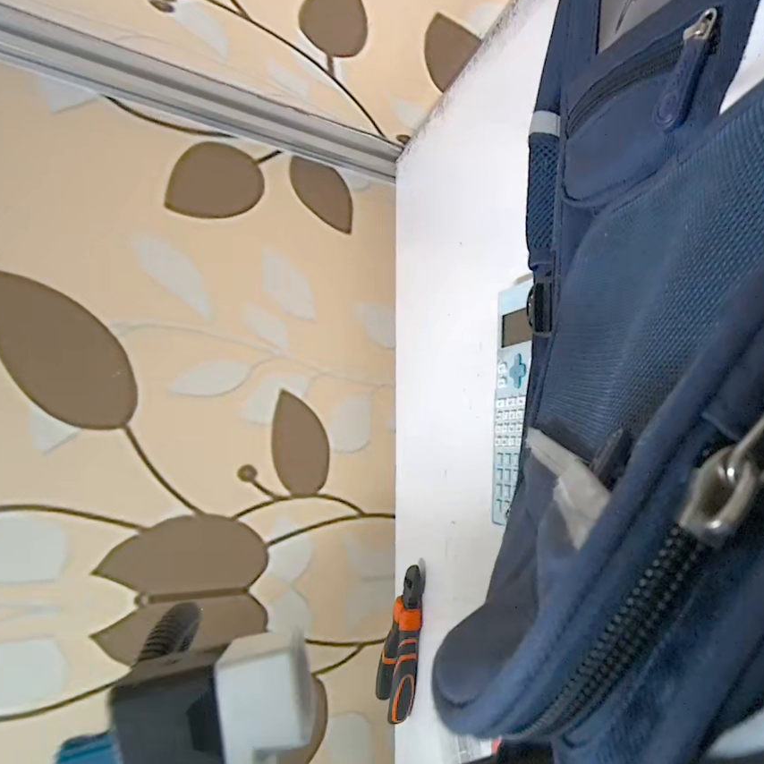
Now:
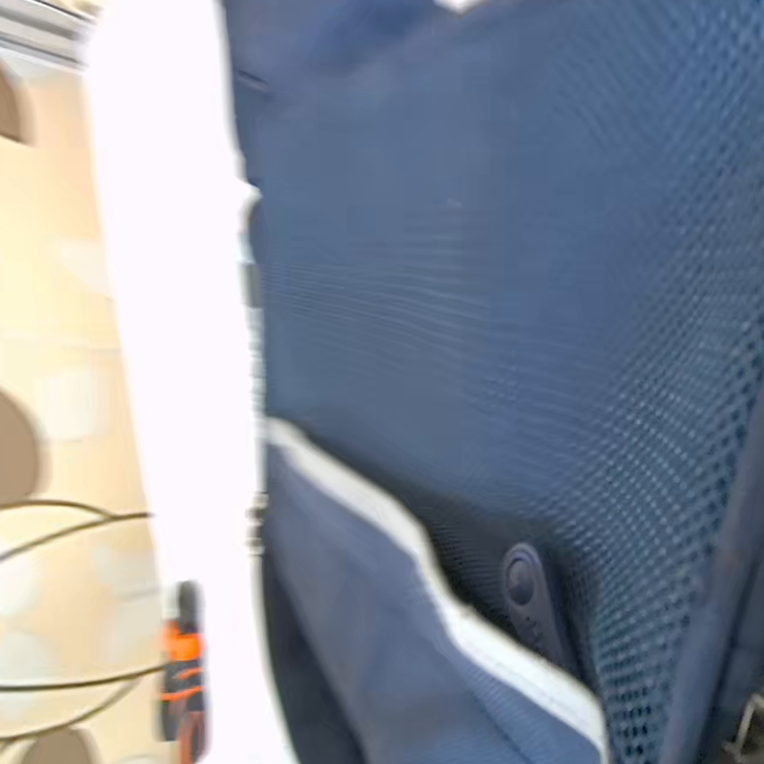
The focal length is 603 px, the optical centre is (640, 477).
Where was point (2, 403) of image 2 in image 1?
[311, 419]
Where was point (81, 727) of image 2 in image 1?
[321, 678]
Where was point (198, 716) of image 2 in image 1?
[408, 679]
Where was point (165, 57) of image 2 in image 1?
[460, 170]
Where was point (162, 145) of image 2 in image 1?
[448, 232]
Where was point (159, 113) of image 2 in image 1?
[449, 209]
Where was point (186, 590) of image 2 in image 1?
[413, 573]
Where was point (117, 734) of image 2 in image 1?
[343, 689]
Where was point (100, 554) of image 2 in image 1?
[351, 542]
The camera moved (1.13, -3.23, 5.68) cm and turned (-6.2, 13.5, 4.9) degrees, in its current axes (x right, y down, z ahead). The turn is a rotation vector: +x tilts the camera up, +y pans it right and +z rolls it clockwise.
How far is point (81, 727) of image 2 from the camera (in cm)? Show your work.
In image 1: (321, 678)
Lens distortion: small, but non-square pixels can throw off triangulation
Estimated depth ≈ 55.6 cm
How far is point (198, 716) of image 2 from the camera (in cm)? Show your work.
In image 1: (408, 679)
Lens distortion: small, but non-square pixels can throw off triangulation
Estimated depth ≈ 49.1 cm
